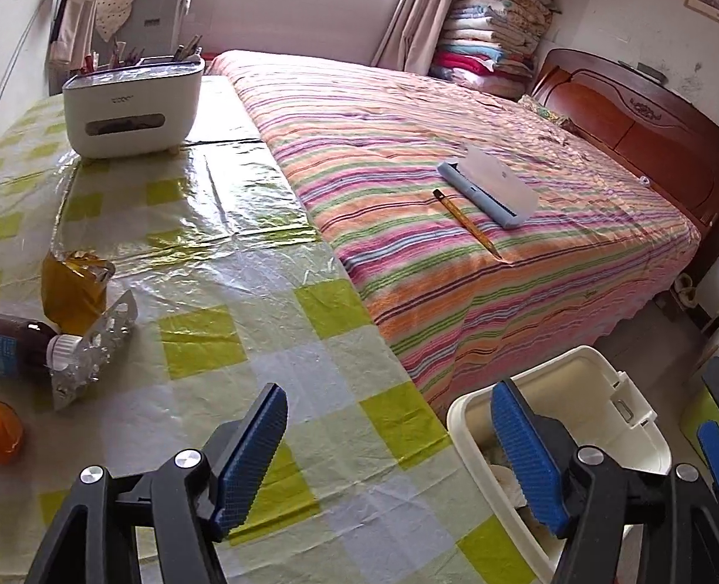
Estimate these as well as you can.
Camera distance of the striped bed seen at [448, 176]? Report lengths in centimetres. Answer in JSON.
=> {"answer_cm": 50.6}
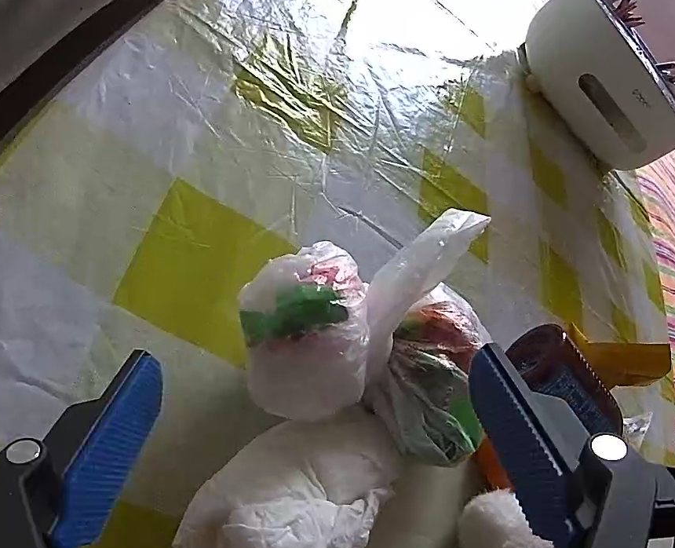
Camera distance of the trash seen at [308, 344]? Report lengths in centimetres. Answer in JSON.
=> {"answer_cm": 12.4}
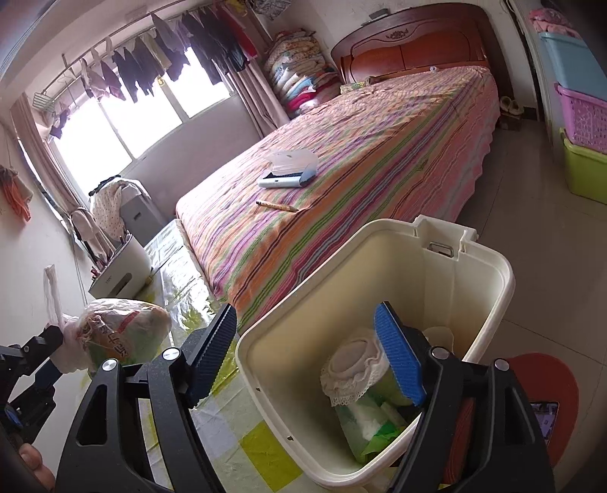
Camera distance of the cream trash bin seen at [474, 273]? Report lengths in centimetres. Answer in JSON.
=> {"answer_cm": 17.1}
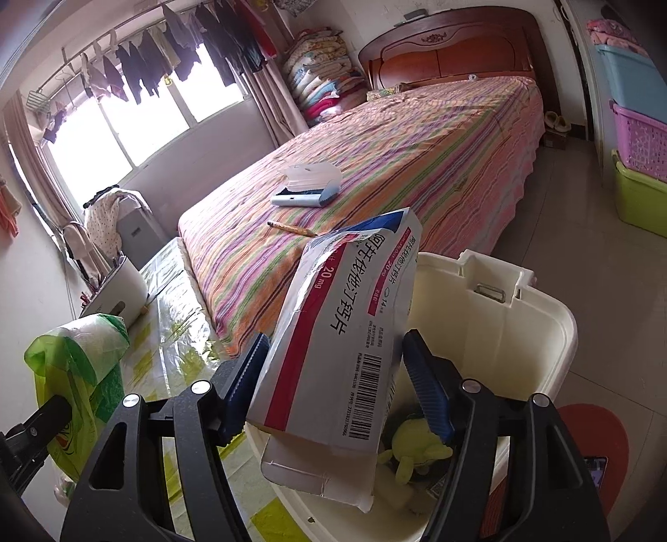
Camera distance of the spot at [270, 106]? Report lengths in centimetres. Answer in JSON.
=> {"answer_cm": 226.1}
